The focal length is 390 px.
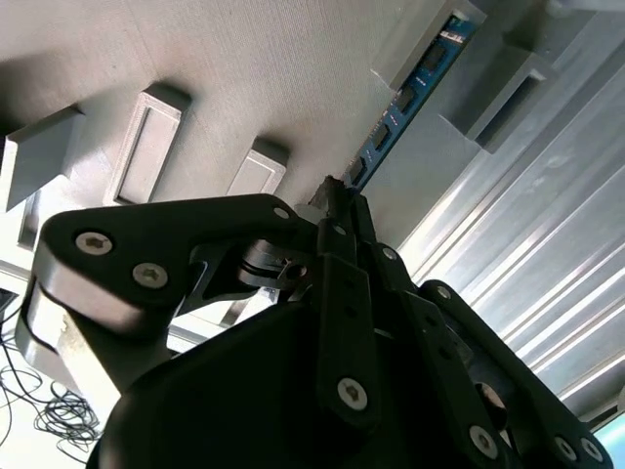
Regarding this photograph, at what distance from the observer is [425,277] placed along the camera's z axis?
22.0 cm

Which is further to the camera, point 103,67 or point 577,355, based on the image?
point 577,355

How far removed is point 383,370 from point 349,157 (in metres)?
0.111

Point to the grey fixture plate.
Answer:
[274, 68]

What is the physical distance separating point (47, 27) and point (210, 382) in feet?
0.513

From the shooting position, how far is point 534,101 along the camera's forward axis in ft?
0.455

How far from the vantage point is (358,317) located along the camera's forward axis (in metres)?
0.086

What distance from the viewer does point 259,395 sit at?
0.066 metres

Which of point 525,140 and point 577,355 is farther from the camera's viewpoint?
point 577,355

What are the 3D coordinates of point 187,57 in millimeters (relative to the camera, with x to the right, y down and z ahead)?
(-49, -69, 152)

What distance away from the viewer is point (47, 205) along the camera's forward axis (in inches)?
7.77

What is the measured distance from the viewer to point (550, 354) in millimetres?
254

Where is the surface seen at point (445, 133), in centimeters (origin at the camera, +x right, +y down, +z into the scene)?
(5.9, -4.3, 17.0)

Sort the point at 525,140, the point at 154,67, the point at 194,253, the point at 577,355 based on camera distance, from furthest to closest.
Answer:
the point at 577,355, the point at 525,140, the point at 154,67, the point at 194,253

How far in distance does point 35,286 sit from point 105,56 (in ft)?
0.372

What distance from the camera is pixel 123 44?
15.0 centimetres

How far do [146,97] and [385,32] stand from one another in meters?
0.095

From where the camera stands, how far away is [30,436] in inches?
62.32
